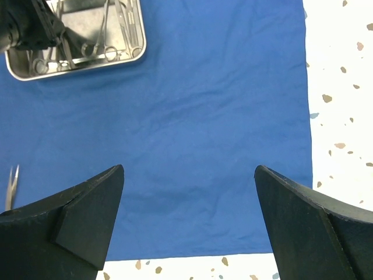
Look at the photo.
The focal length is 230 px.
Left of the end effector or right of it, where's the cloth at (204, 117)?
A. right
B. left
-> A.
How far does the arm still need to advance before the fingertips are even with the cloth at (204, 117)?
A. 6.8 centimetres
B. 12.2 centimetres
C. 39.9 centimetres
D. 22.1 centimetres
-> D.
